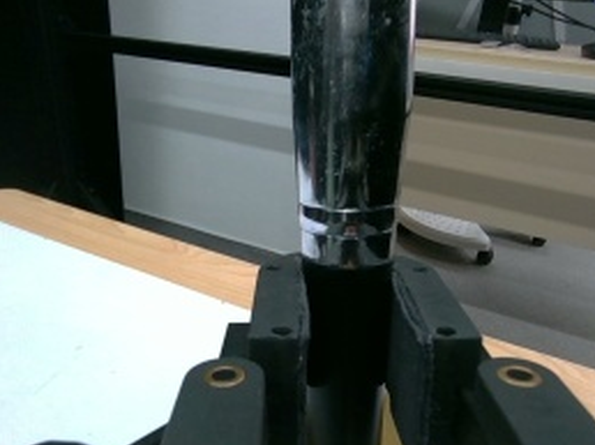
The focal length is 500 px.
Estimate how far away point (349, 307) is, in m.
0.079
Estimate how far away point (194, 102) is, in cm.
157.7
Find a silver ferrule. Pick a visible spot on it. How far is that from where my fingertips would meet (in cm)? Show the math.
Where the fingertips would meet: pixel (341, 296), depth ≈ 11.2 cm
Silver ferrule: pixel (351, 24), depth ≈ 7.3 cm
Forward = object depth − fingertip depth = 7.3 − 11.2 = -3.9 cm
Right of the fingertips ≈ -0.1 cm
Down from the fingertips ≈ -4.2 cm
Straight-line distance = √(forward² + right² + down²) = √((-3.9)² + (-0.1)² + (-4.2)²) = 5.7 cm
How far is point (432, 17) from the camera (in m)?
1.806
